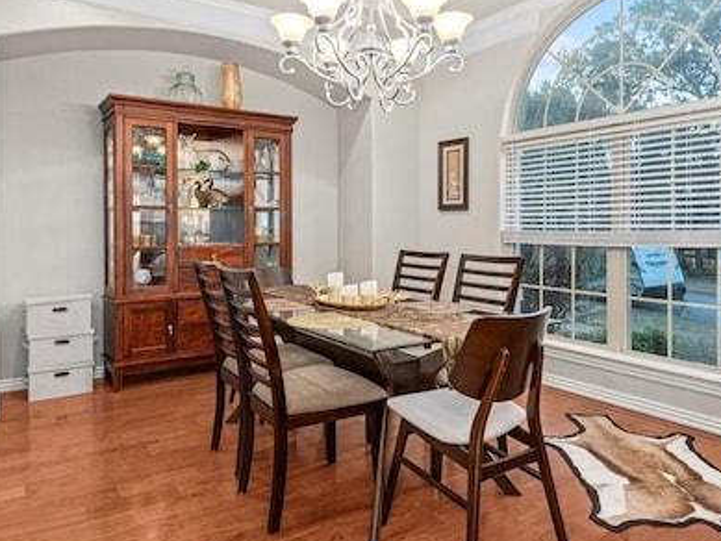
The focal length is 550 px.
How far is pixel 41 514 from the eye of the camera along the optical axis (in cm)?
227

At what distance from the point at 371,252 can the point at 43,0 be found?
9.61 ft

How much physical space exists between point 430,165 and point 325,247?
1275 mm

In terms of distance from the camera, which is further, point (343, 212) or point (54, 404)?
point (343, 212)

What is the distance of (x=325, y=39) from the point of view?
7.97ft

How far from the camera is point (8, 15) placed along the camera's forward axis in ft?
10.2

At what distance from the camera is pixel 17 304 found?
3888 mm

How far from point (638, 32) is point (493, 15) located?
1070 millimetres

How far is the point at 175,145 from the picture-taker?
3.91 metres

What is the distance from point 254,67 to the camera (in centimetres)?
445

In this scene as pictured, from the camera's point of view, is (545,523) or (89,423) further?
(89,423)

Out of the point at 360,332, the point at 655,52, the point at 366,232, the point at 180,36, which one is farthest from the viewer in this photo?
the point at 366,232

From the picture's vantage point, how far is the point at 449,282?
446 centimetres

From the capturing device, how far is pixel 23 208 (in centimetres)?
384

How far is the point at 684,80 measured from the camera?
3011 mm

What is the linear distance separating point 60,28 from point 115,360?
7.14ft

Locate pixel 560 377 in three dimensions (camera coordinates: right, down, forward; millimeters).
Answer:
(1358, 707, 3772)

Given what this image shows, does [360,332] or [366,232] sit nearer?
[360,332]

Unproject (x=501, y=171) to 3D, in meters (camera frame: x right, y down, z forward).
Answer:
(1.05, -0.75, 4.02)

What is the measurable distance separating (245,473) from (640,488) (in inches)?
66.2

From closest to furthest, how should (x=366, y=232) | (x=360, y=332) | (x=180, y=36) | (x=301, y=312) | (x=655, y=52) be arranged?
(x=360, y=332)
(x=301, y=312)
(x=655, y=52)
(x=180, y=36)
(x=366, y=232)

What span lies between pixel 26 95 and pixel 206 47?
51.2 inches

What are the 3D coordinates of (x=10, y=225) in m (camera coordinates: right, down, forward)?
(-2.44, -0.33, 3.81)
